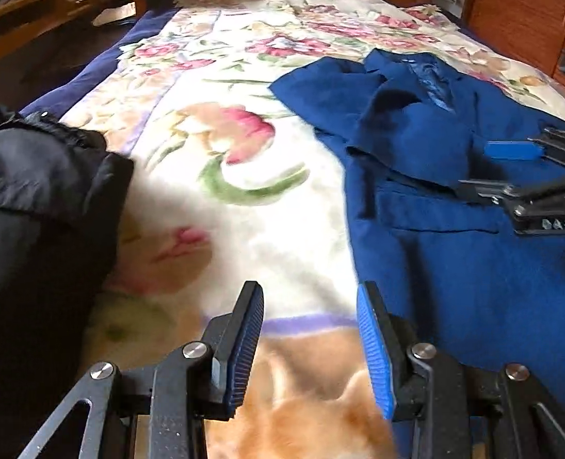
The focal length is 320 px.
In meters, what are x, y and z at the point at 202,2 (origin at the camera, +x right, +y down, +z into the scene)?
(-0.360, -0.946, 1.065)

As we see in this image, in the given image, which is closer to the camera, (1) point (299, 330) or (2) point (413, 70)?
(1) point (299, 330)

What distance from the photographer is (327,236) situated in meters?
0.247

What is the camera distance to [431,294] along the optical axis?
0.648 ft

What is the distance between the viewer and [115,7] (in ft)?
3.932

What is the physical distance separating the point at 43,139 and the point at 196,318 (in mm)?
184

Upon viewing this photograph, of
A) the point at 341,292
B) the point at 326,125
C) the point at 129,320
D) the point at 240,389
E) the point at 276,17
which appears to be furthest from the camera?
the point at 276,17

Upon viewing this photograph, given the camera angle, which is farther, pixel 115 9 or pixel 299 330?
pixel 115 9

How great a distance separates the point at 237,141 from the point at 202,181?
0.074m

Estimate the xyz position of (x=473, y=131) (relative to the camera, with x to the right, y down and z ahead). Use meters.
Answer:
(0.296, -0.151, 0.414)

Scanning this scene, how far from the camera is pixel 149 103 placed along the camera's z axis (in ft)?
1.341

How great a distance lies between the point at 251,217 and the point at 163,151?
0.466 feet

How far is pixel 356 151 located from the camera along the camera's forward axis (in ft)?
0.969

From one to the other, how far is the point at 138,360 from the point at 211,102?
0.343 m

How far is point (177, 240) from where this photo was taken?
0.780ft

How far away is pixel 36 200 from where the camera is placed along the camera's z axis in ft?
0.505

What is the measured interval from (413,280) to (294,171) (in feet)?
0.509

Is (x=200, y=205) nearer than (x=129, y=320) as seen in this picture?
No

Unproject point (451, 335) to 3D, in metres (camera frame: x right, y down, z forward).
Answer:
(0.107, 0.069, 0.175)

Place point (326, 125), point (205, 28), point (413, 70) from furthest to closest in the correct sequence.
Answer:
point (205, 28)
point (413, 70)
point (326, 125)

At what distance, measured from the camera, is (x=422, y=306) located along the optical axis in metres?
0.191

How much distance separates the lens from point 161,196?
0.272 metres

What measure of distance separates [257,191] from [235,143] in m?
0.085
